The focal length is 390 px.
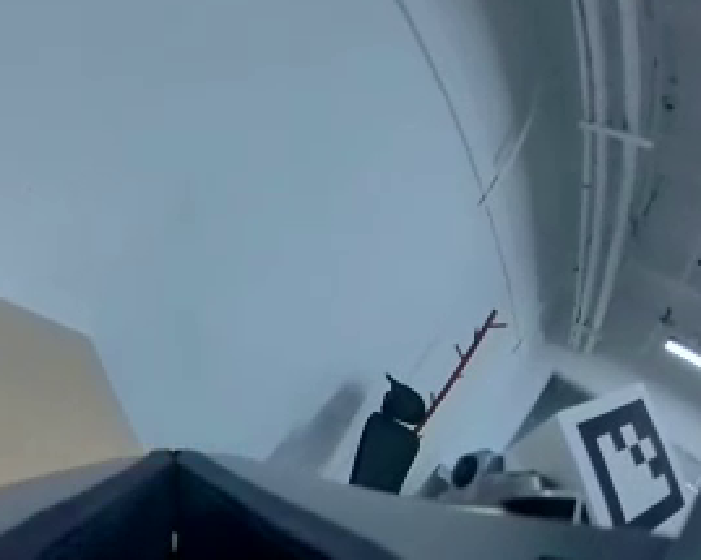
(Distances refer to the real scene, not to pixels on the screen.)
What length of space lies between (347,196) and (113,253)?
0.785 meters

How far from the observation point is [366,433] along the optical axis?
5.055 feet

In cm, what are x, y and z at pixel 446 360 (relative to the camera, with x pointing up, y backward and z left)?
(-50.0, -265.6, -61.6)

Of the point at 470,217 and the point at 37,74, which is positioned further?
the point at 470,217

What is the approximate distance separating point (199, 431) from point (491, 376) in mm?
3038

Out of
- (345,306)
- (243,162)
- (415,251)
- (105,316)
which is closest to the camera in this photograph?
(105,316)

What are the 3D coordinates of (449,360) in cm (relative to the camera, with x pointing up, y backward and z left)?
(-50.9, -270.9, -64.5)

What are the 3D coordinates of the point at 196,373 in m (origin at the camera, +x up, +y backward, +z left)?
(-0.300, -1.141, 0.451)

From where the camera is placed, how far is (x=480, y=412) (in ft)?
13.379

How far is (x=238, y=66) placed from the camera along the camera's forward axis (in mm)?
854

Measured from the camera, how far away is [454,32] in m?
1.459

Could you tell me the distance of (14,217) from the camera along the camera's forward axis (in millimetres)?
584

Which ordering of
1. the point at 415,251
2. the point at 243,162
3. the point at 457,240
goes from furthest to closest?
1. the point at 457,240
2. the point at 415,251
3. the point at 243,162

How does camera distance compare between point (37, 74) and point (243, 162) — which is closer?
point (37, 74)

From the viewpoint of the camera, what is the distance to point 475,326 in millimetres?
2800

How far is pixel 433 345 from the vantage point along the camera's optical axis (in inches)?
93.68

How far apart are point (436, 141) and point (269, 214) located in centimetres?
83.7

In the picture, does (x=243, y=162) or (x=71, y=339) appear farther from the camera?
(x=243, y=162)

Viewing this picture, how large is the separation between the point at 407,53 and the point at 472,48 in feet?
1.545

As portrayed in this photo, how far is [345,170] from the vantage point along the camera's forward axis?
127.0 cm

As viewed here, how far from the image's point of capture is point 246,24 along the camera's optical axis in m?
0.826

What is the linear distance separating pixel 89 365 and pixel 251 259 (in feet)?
1.810

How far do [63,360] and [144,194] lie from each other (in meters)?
0.422
